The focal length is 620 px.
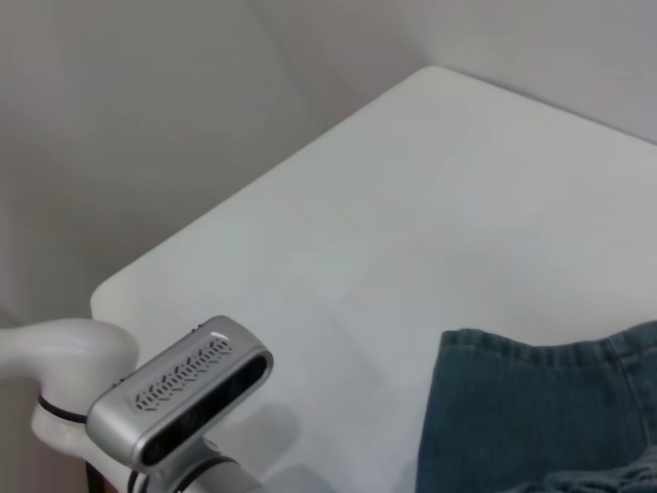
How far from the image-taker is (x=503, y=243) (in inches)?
22.83

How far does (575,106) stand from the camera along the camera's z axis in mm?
666

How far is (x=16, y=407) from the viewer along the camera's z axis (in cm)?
150.8

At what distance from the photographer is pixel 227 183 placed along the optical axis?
157.3 centimetres

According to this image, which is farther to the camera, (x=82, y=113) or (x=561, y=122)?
(x=82, y=113)

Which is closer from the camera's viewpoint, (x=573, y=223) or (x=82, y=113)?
(x=573, y=223)

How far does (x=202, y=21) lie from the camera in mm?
1308

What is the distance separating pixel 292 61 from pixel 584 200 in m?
1.02

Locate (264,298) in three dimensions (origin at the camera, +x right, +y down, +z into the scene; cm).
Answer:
(-7.9, 5.6, 68.5)

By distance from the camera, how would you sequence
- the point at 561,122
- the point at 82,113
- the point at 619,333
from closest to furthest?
1. the point at 619,333
2. the point at 561,122
3. the point at 82,113

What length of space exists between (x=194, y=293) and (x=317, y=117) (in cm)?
90.2

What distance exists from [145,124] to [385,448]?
44.21 inches

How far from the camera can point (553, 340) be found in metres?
0.48

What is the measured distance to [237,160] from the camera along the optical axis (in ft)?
5.06

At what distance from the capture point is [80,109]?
133.8cm

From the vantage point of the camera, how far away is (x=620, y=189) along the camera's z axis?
0.56m

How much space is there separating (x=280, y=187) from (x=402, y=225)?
23.8 cm

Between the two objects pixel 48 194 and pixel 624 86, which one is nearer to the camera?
pixel 624 86

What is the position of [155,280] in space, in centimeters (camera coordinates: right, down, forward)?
(-23.5, 4.3, 81.6)

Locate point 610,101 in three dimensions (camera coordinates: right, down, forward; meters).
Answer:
(0.268, -0.143, 0.612)

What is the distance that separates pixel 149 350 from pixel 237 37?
2.825 ft

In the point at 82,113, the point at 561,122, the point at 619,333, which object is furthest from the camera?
the point at 82,113

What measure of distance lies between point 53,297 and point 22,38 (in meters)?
0.73
